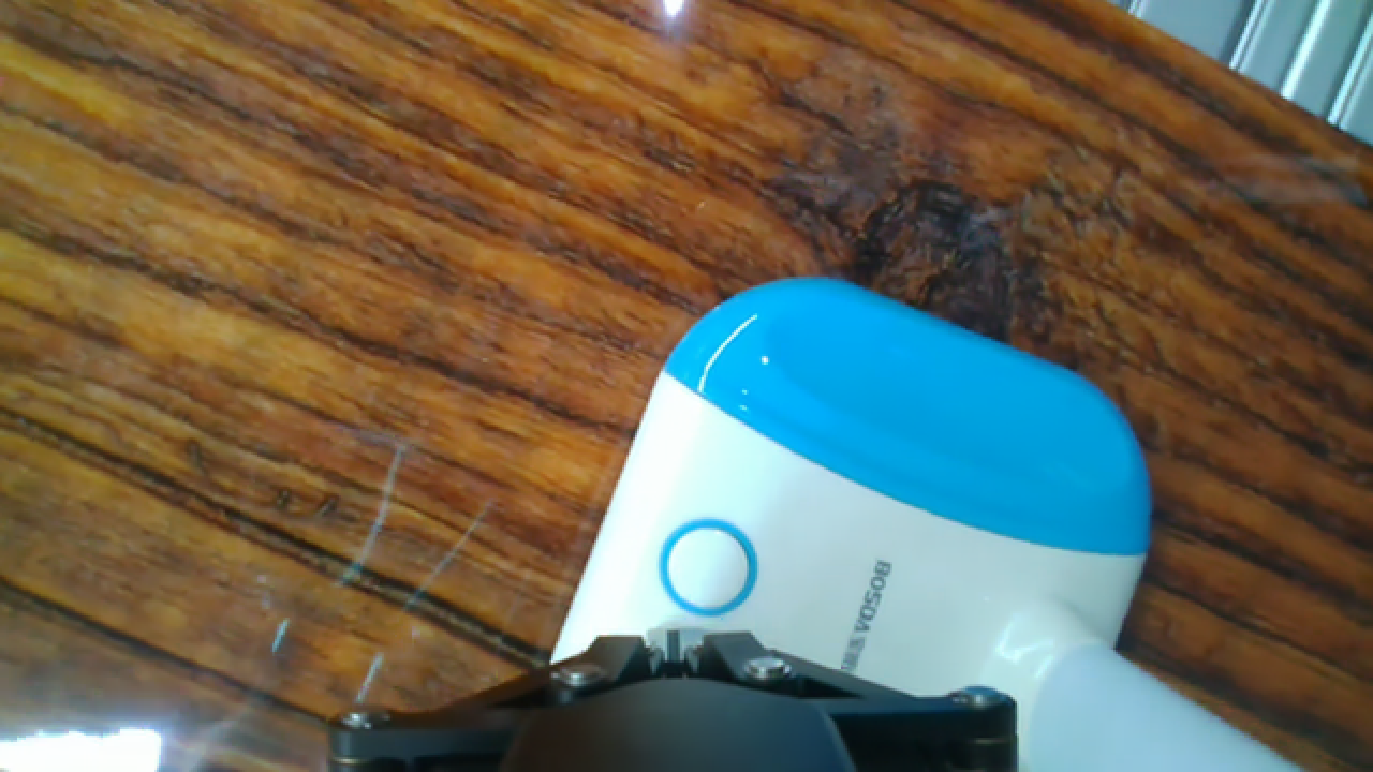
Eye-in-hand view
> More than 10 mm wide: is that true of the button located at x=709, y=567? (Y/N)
Y
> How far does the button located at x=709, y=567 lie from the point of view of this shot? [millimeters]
260 mm
